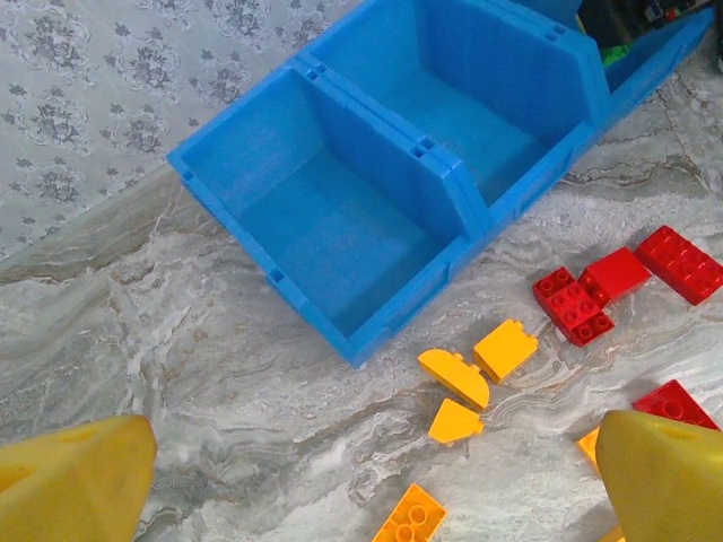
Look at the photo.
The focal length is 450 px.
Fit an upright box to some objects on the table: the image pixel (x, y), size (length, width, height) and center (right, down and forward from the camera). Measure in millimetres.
- red toy block: [567, 304], [62, 37, 24], [173, 32, 366] mm

